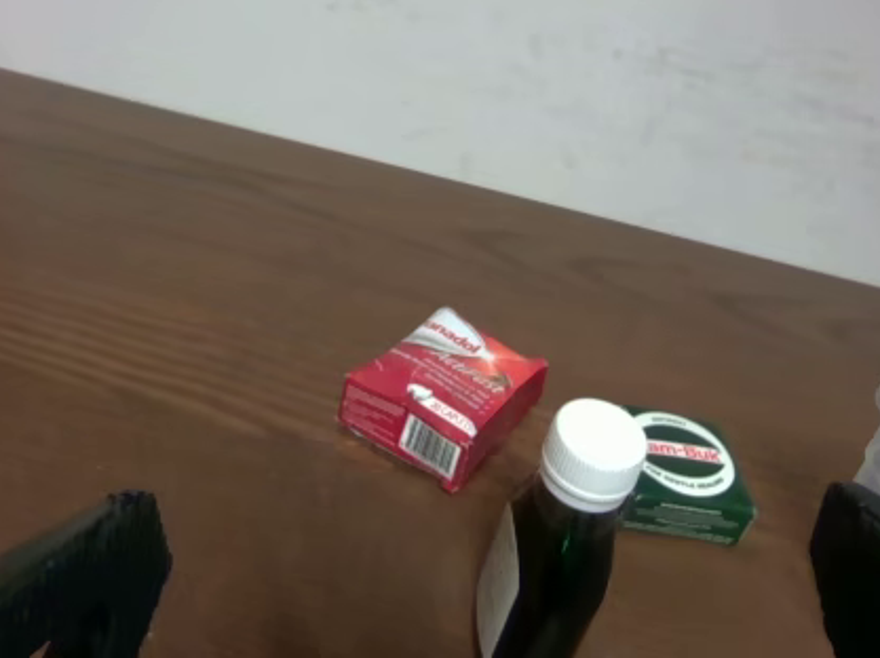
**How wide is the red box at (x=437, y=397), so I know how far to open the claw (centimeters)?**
Around 7.3 centimeters across.

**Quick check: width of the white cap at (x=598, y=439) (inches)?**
I'd put it at 1.1 inches.

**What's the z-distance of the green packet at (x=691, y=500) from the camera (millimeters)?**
The camera is 314 millimeters from the green packet at (x=691, y=500).

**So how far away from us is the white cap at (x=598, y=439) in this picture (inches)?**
Roughly 8.0 inches.

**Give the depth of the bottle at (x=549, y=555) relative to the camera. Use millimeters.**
Roughly 214 millimeters from the viewpoint.

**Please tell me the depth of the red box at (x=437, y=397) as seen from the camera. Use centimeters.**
I'd say 31.8 centimeters.

